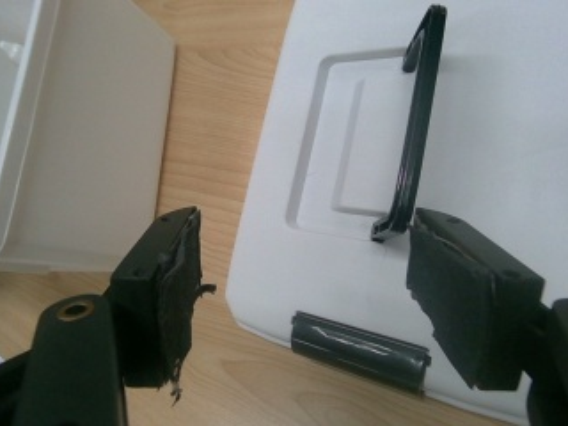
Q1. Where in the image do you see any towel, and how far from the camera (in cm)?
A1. Can't see any towel

